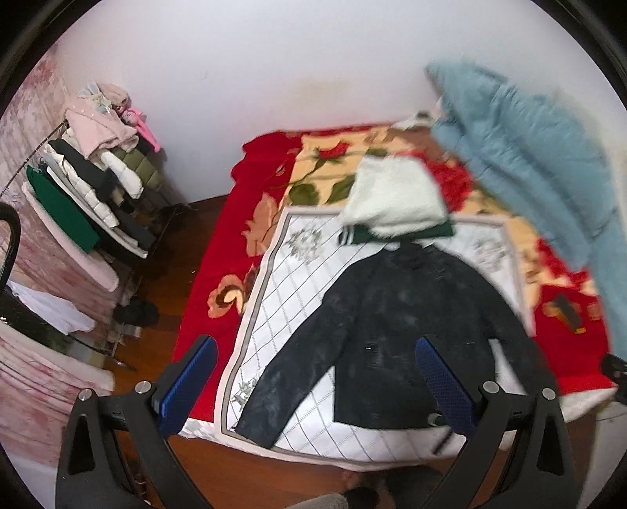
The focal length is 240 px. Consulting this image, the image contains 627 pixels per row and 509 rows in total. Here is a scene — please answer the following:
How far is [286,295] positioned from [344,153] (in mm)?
778

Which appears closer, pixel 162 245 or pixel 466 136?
pixel 466 136

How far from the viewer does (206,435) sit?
1.717 feet

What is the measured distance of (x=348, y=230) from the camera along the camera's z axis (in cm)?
76.4

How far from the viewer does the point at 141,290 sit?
4.736 ft

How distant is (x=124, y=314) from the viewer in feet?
3.95

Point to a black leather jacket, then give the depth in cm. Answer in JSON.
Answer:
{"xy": [396, 325], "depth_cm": 59.0}

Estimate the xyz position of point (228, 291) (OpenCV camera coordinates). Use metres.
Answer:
(-0.288, 0.087, 0.747)

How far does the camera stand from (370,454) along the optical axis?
0.45 m

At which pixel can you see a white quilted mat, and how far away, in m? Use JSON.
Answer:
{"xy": [302, 273], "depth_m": 0.747}

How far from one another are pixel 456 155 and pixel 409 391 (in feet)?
3.20

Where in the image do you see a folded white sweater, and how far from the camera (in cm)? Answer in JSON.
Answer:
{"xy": [396, 199], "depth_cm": 64.8}

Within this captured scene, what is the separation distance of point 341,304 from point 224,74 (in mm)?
1332

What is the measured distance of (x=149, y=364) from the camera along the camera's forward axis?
1.10m

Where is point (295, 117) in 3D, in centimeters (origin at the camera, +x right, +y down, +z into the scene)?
(-12.0, -86.7, 121.1)

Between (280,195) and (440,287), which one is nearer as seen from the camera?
(440,287)

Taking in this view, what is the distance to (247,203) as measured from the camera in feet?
3.23

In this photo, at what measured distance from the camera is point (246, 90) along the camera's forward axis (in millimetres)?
1047

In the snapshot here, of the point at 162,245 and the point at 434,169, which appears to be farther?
the point at 162,245

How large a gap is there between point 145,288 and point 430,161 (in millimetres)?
1960

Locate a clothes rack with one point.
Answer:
(86, 187)
